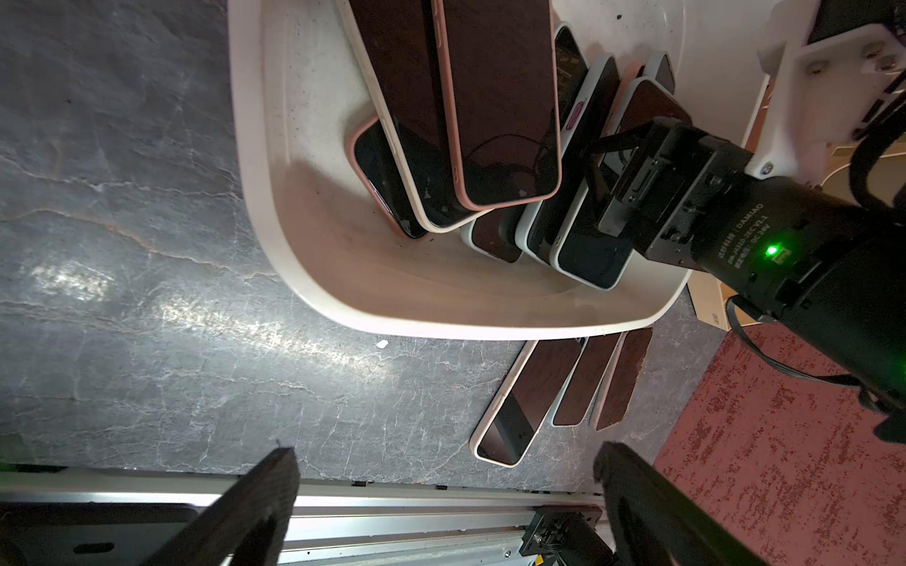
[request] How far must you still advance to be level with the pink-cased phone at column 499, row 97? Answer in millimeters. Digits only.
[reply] 141
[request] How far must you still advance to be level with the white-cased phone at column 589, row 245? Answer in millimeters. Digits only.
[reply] 173
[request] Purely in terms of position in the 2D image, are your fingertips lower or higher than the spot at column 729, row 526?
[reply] higher
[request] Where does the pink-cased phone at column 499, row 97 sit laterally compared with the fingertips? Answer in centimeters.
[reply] right 2.8
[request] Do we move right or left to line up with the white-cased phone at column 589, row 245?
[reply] right
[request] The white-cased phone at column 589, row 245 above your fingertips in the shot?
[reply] yes
